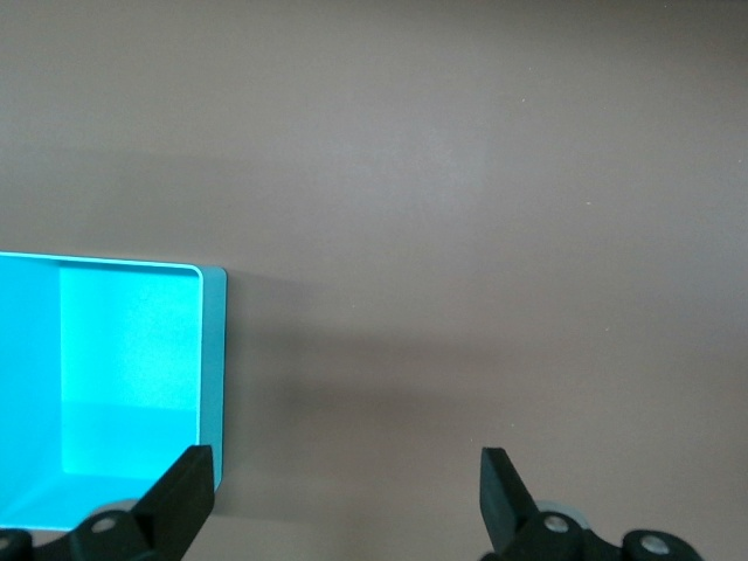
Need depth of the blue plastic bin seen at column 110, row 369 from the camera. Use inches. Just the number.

24.0

